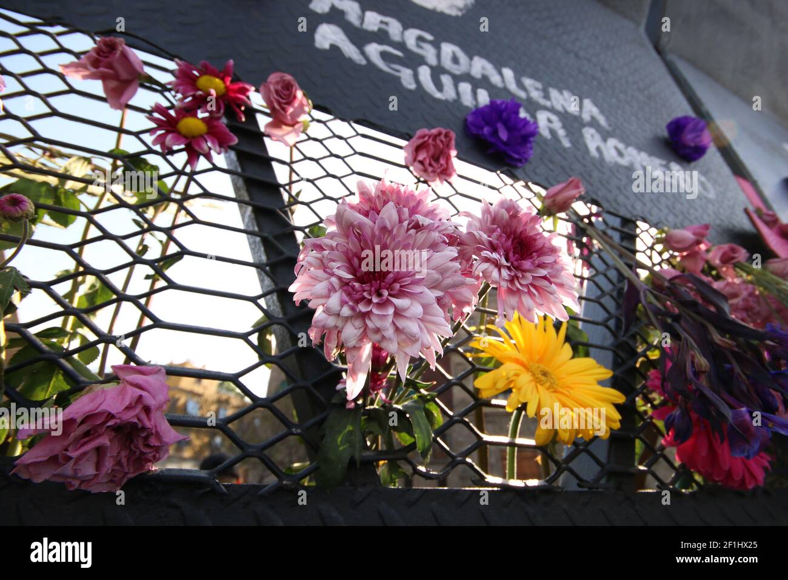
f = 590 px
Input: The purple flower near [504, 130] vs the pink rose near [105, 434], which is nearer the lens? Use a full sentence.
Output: Looking at the purple flower near [504, 130] and the pink rose near [105, 434], what sits nearer the lens is the pink rose.
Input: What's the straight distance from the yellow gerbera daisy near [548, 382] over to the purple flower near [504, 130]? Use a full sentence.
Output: The actual distance between the yellow gerbera daisy near [548, 382] and the purple flower near [504, 130] is close to 22 centimeters.
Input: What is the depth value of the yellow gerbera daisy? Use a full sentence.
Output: From where the picture was taken, the yellow gerbera daisy is about 35 centimeters away.
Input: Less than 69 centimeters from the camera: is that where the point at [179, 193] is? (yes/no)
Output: yes
